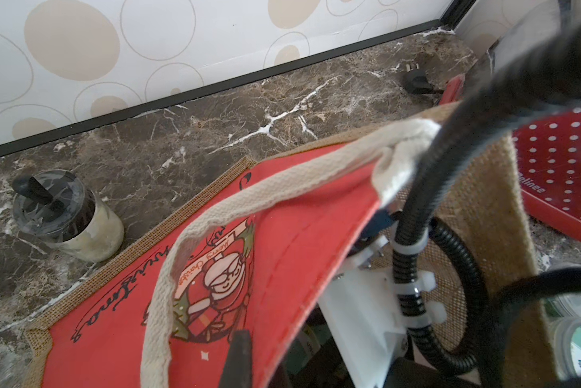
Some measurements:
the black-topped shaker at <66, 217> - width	2.5 inches
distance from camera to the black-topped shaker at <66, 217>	9.5 inches
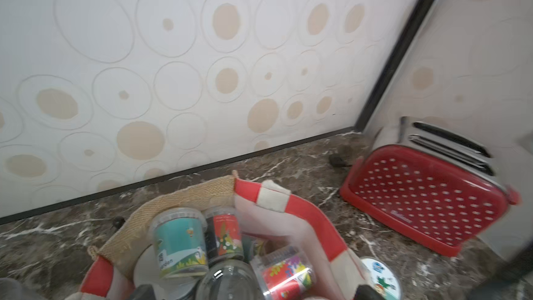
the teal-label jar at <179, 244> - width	2.2 inches
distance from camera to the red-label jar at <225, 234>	10.9 inches
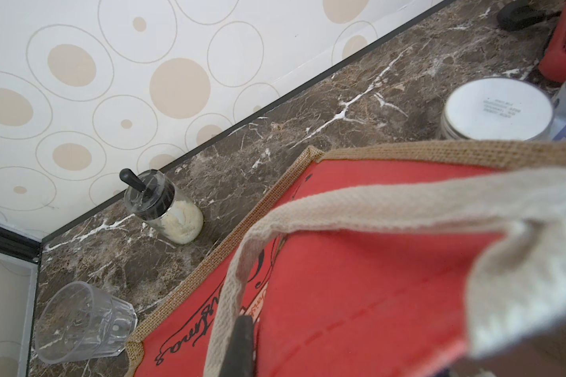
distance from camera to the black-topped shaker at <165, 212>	13.9 inches
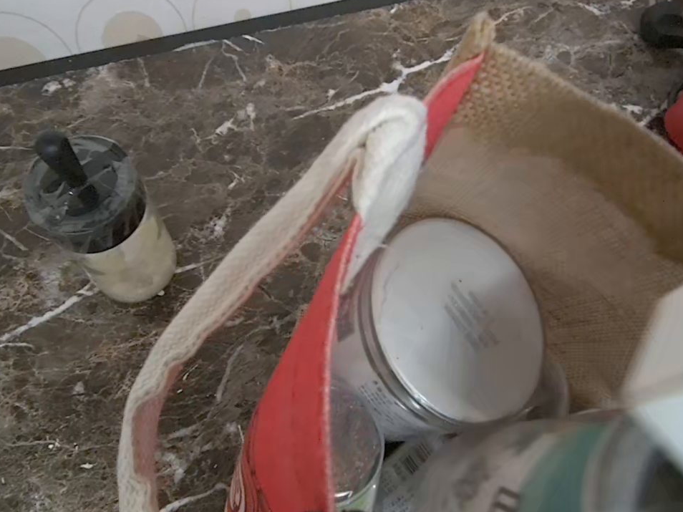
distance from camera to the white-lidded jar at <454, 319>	7.7 inches
